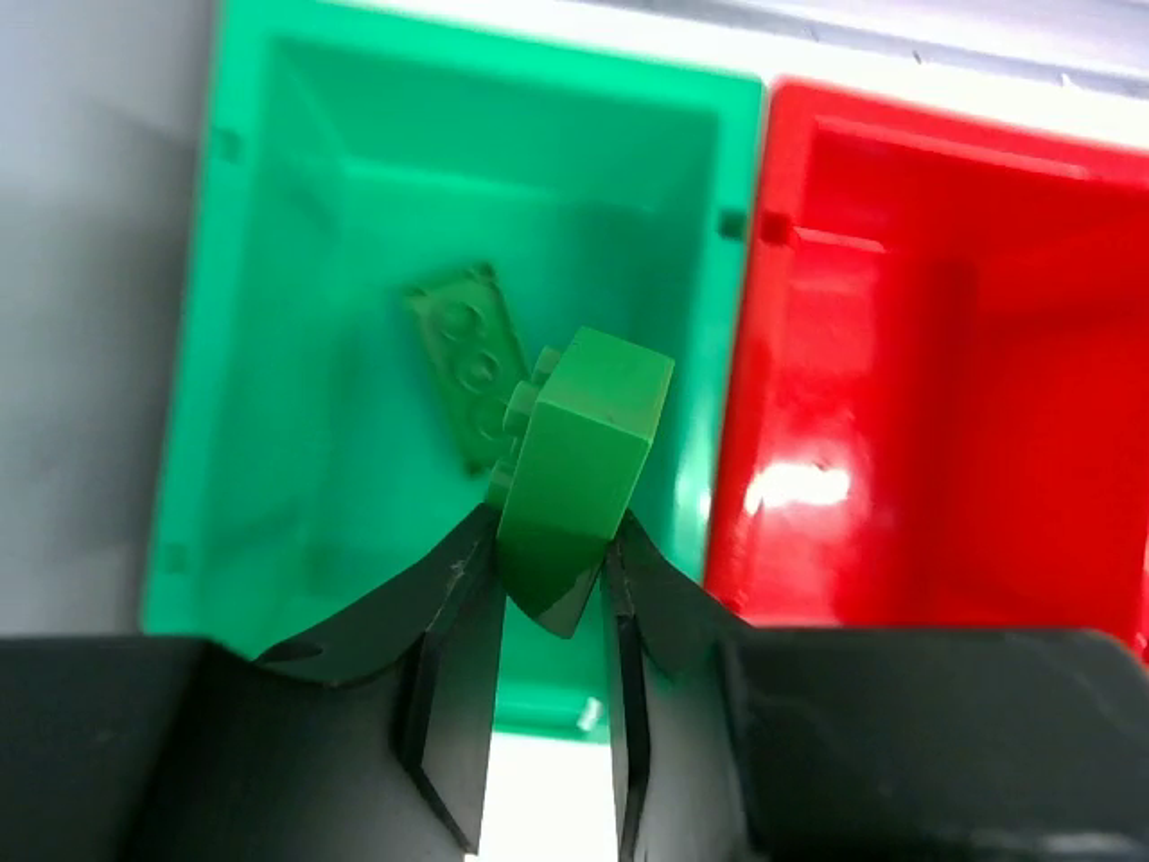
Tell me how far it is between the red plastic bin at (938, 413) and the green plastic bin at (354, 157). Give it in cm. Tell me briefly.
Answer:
About 21.0 cm, straight-line.
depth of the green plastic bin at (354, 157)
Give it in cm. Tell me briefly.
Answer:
21.6 cm from the camera.
